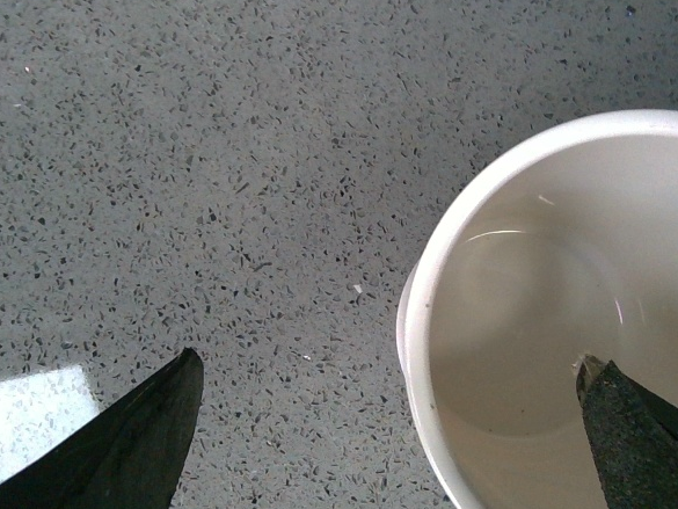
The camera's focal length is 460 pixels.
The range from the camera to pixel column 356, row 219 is 0.18m.
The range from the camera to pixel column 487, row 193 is 0.09m.
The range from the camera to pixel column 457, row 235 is 0.09m.
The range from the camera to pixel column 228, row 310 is 0.17m.
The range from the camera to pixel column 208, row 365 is 0.17m.
